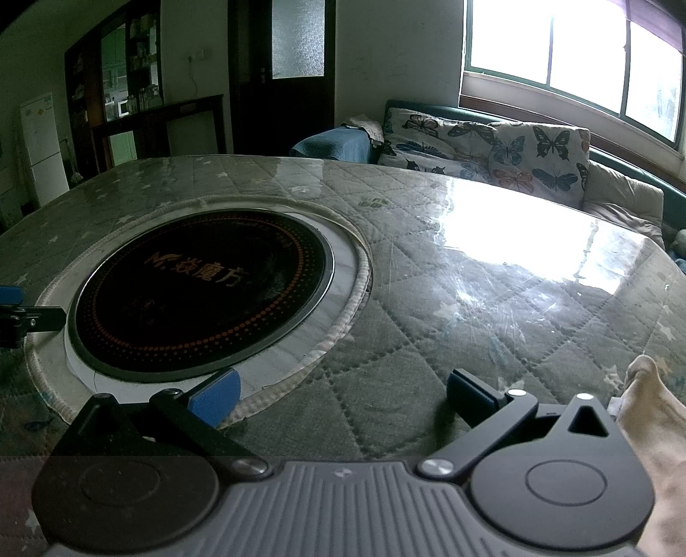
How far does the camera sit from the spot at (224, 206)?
Roughly 13.5 in from the viewpoint.
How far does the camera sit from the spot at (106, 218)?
Roughly 13.5 in from the viewpoint.
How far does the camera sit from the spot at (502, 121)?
Roughly 56.5 in from the viewpoint.
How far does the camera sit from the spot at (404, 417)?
Roughly 5.5 in from the viewpoint.
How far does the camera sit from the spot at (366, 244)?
Roughly 10.6 in from the viewpoint.
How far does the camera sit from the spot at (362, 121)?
Roughly 63.7 in from the viewpoint.
